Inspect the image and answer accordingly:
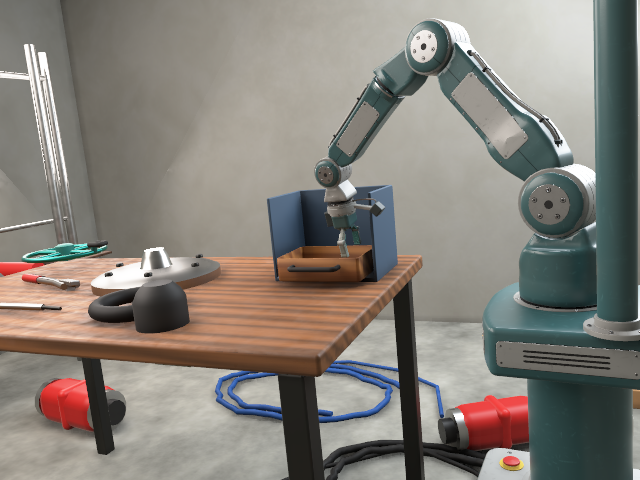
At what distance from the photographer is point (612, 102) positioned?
72.6 centimetres

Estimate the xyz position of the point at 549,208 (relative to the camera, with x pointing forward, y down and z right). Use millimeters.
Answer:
(899, -51, 373)

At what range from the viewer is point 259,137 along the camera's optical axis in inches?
145.96

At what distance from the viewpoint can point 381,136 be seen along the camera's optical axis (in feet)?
11.122

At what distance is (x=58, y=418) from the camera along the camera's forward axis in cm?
247.5

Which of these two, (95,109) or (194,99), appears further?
(95,109)

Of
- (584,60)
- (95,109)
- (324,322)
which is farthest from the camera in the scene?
(95,109)

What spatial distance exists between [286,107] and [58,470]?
2.411 meters

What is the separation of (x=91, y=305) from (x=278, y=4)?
9.133 feet

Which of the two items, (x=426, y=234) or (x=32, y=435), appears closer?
(x=32, y=435)

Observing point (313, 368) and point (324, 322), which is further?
point (324, 322)

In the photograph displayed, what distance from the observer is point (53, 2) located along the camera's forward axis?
4.073m

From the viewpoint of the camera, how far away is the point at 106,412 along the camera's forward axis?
222.4 centimetres

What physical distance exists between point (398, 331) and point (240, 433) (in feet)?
3.335

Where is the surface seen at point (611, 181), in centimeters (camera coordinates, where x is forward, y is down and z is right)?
(74.4, -7.9, 39.2)

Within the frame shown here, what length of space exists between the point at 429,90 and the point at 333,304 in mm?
2358

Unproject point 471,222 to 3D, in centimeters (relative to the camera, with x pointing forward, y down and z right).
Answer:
(327.9, -10.4, 89.8)

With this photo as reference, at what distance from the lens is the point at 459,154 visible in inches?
127.30

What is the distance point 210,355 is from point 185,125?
3186mm

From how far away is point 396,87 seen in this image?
1.086m

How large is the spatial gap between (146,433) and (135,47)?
2770 mm

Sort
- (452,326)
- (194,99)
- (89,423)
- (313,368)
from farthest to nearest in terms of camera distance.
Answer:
(194,99) → (452,326) → (89,423) → (313,368)

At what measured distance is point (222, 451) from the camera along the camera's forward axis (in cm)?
217.2
